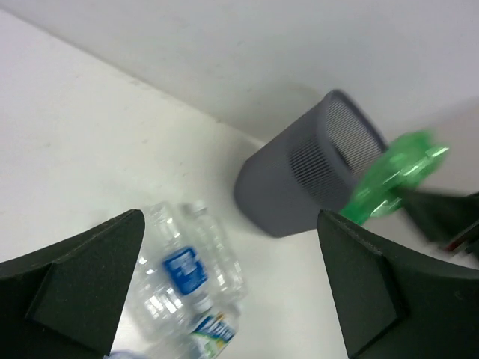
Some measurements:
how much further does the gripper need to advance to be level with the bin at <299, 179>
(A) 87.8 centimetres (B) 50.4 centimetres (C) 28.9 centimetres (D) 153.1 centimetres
(C) 28.9 centimetres
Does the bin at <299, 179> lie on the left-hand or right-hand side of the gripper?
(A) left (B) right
(B) right
